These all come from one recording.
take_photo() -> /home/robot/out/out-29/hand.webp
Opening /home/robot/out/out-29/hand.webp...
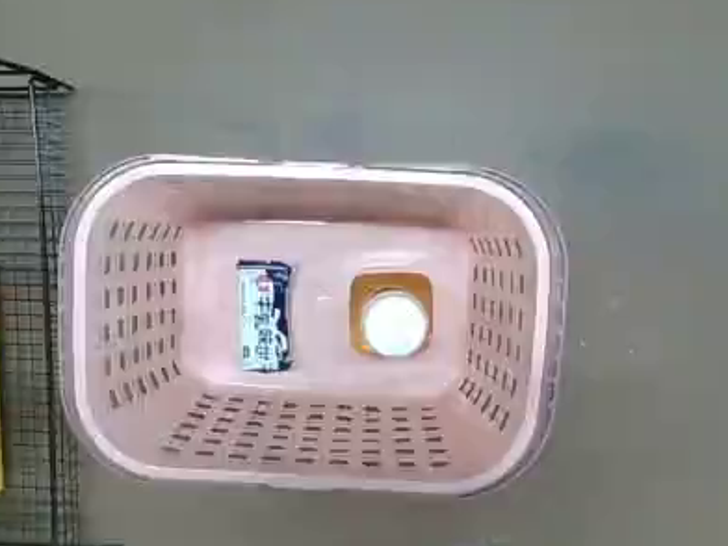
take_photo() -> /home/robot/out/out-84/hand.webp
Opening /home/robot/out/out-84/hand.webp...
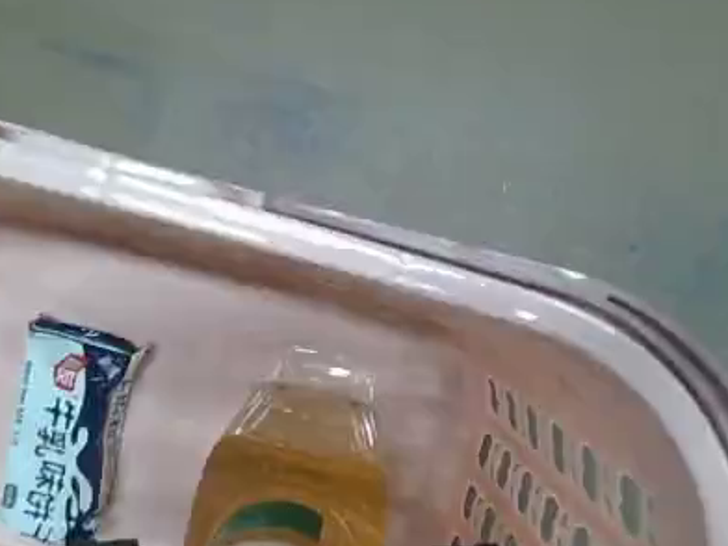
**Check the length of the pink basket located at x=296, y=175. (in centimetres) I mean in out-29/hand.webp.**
About 30.0cm, I think.

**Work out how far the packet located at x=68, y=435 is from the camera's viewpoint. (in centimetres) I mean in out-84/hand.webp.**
It's about 28.5cm away.

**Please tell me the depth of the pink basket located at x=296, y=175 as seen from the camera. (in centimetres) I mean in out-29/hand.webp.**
About 42.0cm.

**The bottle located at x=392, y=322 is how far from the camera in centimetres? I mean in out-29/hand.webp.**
43.1cm or so.

